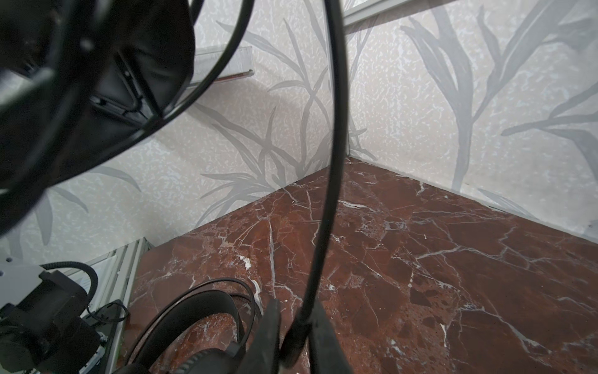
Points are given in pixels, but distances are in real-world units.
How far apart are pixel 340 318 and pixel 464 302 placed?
17.3 centimetres

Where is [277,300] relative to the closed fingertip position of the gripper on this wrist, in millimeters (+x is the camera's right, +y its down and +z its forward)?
(-5, -6, -5)

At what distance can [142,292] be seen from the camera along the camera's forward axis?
1.459 feet

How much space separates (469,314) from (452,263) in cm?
8.1

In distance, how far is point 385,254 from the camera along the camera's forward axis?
387 millimetres

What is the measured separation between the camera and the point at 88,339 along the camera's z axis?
326 millimetres

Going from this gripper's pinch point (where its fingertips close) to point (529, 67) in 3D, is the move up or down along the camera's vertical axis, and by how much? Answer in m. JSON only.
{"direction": "up", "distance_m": 0.235}

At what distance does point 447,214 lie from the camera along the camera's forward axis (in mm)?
434

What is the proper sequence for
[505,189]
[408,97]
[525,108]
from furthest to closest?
[408,97] > [505,189] > [525,108]

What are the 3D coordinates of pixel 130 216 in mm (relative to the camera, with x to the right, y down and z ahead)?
(-454, 74, 595)

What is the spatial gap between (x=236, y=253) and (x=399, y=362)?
13.59 inches

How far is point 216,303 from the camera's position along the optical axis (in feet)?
1.146

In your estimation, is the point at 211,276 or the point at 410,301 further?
the point at 211,276

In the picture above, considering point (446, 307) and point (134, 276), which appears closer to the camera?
point (446, 307)

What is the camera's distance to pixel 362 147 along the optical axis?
0.756 m

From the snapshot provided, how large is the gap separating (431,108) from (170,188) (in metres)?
0.720

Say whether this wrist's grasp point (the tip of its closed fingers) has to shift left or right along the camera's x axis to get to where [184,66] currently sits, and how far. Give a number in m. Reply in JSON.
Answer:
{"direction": "left", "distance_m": 0.065}

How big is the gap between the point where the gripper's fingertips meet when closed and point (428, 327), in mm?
287

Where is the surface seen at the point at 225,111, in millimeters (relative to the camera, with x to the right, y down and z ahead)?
(-191, -212, 616)

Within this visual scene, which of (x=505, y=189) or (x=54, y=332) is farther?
(x=505, y=189)

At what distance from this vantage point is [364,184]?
1.964 feet

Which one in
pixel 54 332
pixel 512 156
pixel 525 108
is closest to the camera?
pixel 54 332

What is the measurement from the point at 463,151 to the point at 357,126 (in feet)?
1.097

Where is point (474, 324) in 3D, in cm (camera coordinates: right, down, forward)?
(23.7, 16.3, 27.0)

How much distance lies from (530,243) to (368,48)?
0.541 metres

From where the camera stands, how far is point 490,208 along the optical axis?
1.378 feet

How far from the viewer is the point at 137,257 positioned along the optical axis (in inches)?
21.60
